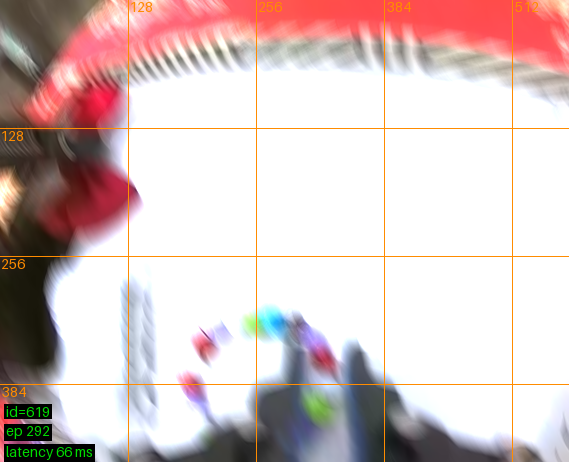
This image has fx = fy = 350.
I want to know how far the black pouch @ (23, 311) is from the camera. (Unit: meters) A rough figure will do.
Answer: 0.16 m
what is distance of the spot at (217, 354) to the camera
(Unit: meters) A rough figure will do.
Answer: 0.14 m
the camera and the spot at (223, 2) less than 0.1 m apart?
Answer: no
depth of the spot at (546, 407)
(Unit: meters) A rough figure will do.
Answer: 0.09 m
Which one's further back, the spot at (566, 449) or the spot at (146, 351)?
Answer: the spot at (146, 351)
